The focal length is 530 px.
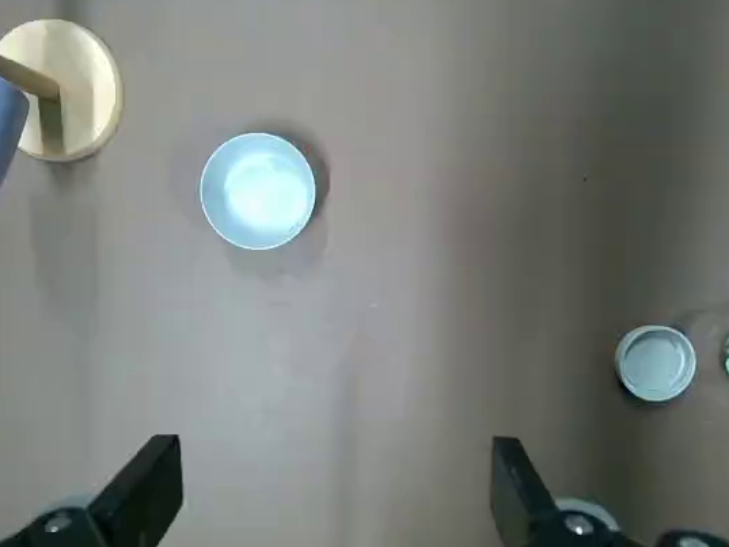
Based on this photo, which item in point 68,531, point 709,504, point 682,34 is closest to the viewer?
point 68,531

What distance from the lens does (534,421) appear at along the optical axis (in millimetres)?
604

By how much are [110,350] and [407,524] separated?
0.402 metres

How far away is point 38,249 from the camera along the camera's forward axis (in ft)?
1.972

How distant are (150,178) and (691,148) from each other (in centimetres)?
60.2

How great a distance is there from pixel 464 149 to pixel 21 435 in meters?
0.613

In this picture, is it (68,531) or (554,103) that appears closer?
(68,531)

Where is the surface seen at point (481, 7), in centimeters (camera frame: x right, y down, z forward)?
(12.6, -28.8, 56.6)

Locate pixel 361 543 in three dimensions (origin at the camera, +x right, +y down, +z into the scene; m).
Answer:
(-0.003, 0.319, 0.619)

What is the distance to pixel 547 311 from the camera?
593mm

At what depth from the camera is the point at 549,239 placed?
1.924 ft

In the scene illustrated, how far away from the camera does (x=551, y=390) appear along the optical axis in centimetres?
60.0

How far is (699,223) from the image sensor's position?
0.580 m

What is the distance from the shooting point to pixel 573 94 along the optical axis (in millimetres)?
572

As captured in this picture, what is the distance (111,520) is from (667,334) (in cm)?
61.4

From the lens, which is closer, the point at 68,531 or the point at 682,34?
the point at 68,531

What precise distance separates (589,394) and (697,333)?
0.456 feet

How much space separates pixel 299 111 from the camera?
0.580 metres

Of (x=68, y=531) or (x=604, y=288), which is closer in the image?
(x=68, y=531)

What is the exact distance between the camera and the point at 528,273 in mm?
590

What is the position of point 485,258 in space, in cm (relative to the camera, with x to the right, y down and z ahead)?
(13.5, -1.7, 59.0)

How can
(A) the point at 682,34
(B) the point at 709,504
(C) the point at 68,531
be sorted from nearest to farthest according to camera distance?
(C) the point at 68,531
(A) the point at 682,34
(B) the point at 709,504

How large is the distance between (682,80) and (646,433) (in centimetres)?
39.8
